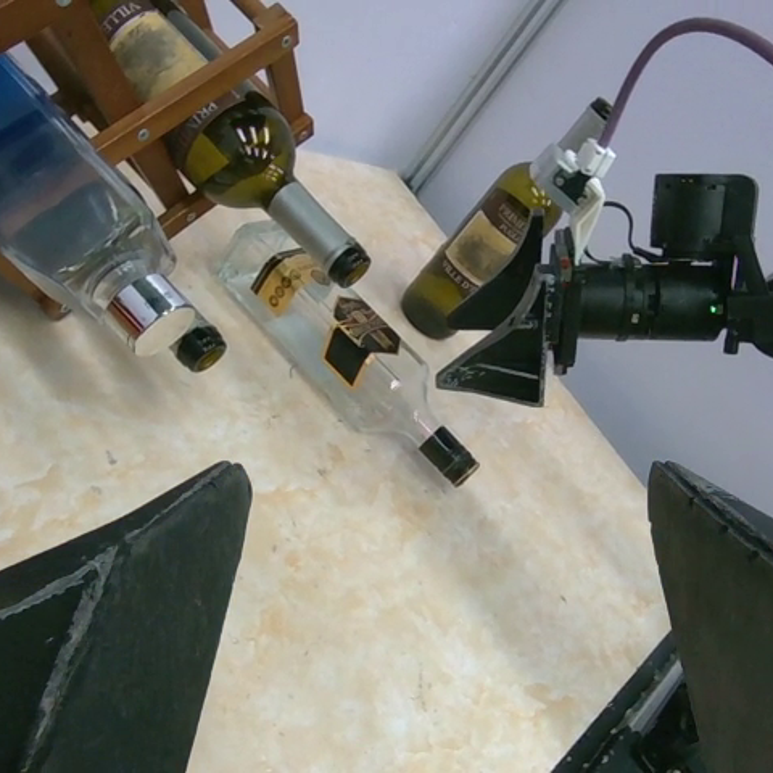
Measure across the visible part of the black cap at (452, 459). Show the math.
Real size ≈ 4.5 cm
Opposite edges: (430, 437), (469, 476)
Apparent size = √((469 − 430)² + (476 − 437)²) = 55 px
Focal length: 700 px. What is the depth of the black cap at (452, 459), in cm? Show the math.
Depth = focal length × real size ÷ apparent size = 700 × 4.5 ÷ 55 = 57.3 cm
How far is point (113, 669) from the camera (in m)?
0.089
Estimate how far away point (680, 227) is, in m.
0.477
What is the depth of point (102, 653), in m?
0.085
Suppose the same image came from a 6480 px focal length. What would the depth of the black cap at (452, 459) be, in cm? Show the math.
Depth = focal length × real size ÷ apparent size = 6480 × 4.5 ÷ 55 = 530.2 cm
